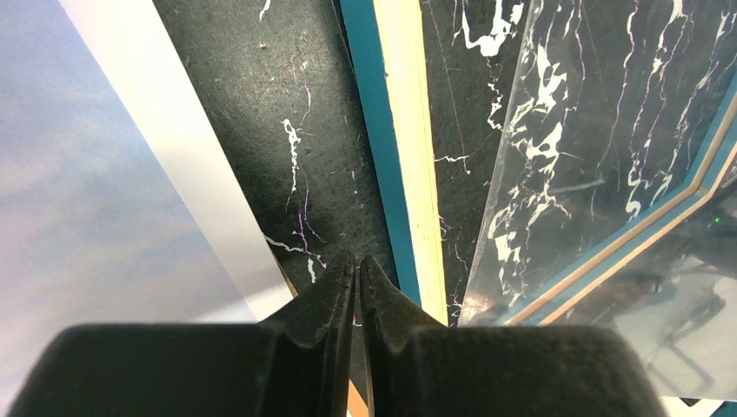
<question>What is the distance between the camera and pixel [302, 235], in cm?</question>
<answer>15.0cm</answer>
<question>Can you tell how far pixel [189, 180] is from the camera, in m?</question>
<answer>0.109m</answer>
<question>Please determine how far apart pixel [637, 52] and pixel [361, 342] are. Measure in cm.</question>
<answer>22.3cm</answer>
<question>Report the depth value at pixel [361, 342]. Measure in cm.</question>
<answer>21.1cm</answer>
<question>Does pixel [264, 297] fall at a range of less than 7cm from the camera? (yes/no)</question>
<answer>no</answer>
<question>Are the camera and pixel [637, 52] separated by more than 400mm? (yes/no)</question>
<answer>no</answer>
